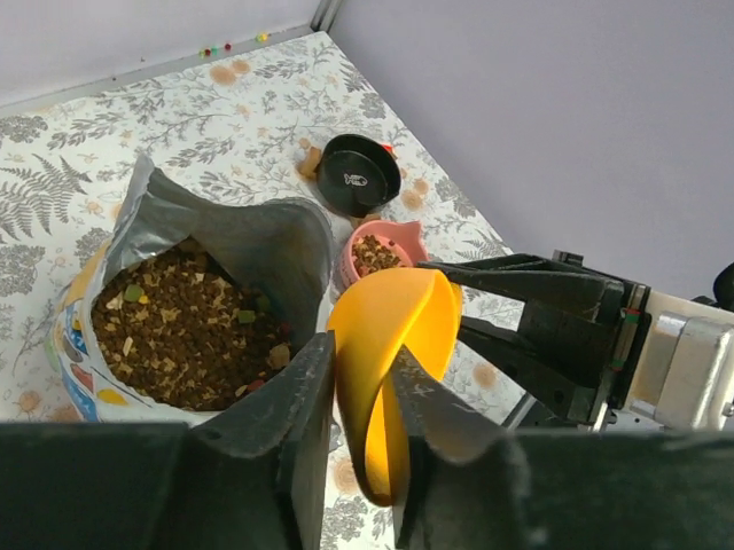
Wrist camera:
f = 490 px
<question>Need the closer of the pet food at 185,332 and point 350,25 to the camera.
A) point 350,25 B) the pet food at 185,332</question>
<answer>B</answer>
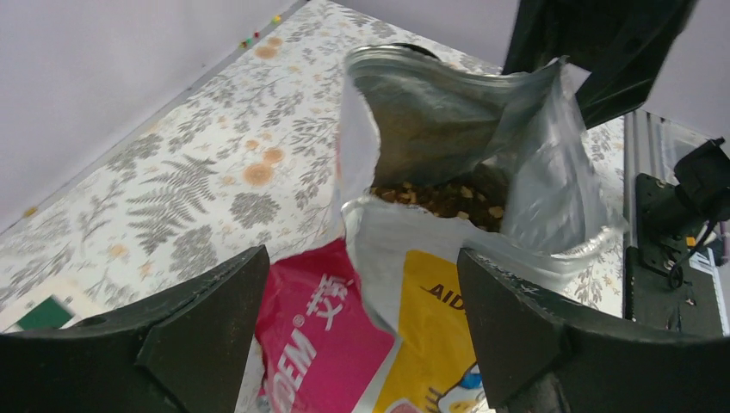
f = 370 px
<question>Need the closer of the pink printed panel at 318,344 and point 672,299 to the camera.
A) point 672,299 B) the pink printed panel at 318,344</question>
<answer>B</answer>
